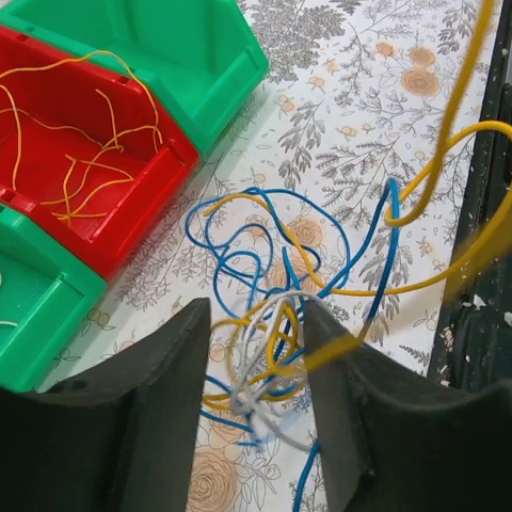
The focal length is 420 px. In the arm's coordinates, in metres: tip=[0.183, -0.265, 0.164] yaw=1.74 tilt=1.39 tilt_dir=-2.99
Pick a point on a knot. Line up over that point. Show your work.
Knot: pixel (261, 357)
Going straight down, the gripper lands at: (246, 392)
Offset right in the image ≈ 0.010 m
Offset up in the image ≈ 0.023 m
Image right, in the arm's axes = (cos(yaw), sin(yaw)) = (cos(1.74), sin(1.74)) = (-0.168, 0.986)
Image up, in the arm's axes = (-sin(yaw), cos(yaw)) = (-0.986, -0.168)
Move = offset right × image right + offset up × image up = 0.010 × (-0.168, 0.986) + 0.023 × (-0.986, -0.168) = (-0.024, 0.006) m
Target = tip + move = (0.183, -0.265) + (-0.024, 0.006) = (0.159, -0.259) m
Length of the move = √((-0.024)² + 0.006²) = 0.025 m
Lined up already (within 0.02 m)? 0.025 ≥ 0.02, so no
